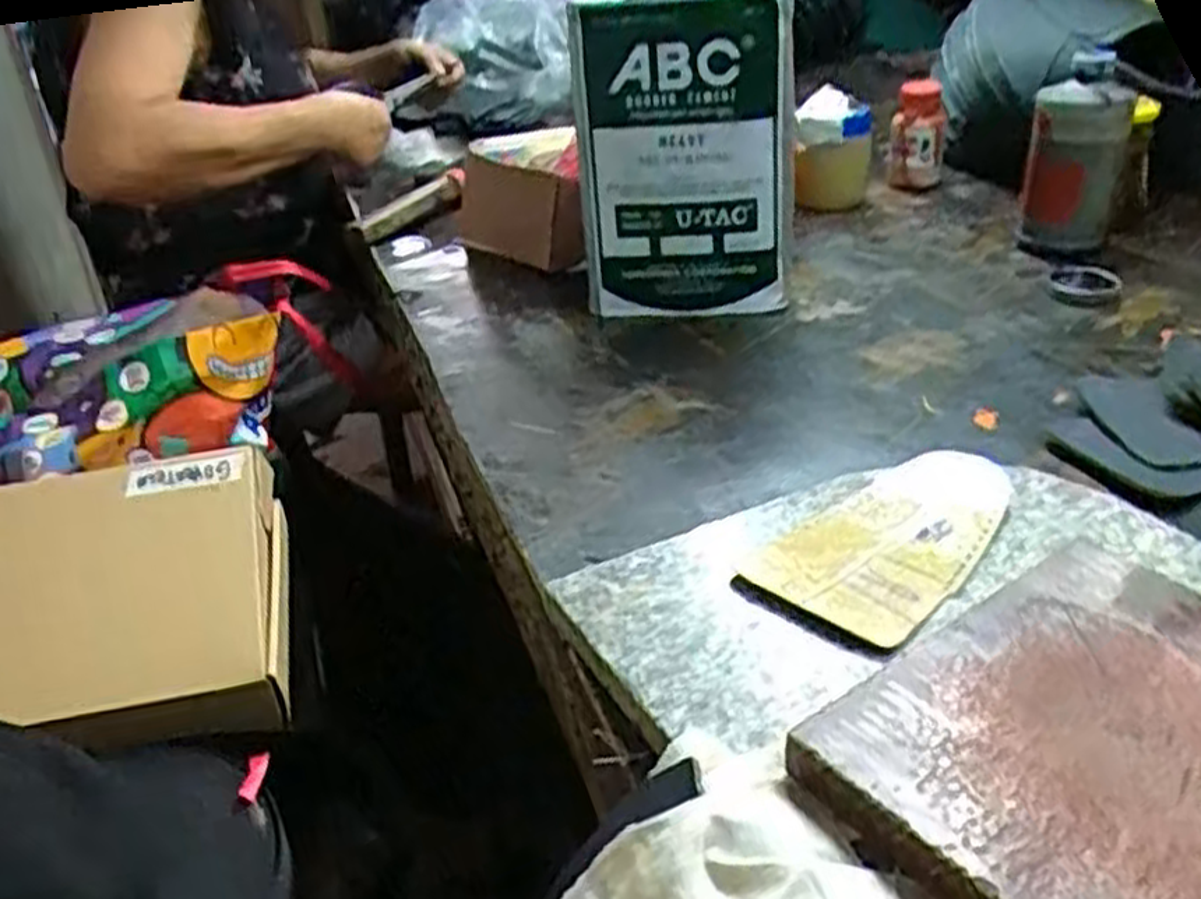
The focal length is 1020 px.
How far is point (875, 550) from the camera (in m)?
0.482
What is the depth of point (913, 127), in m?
1.011
